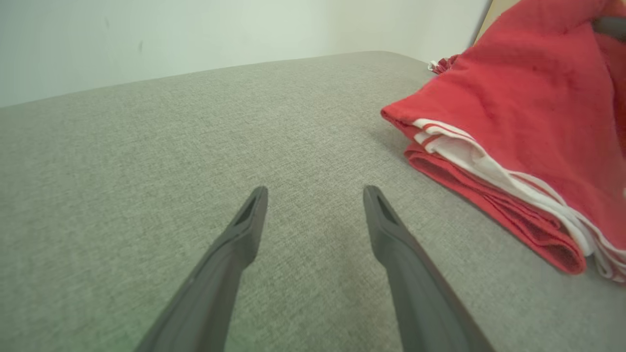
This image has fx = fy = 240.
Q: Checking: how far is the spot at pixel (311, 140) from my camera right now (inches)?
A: Approximately 7.1 in.
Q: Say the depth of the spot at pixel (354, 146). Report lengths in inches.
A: The spot at pixel (354, 146) sits about 7.3 in away.
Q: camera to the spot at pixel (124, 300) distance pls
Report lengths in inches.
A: The spot at pixel (124, 300) sits about 3.4 in away.
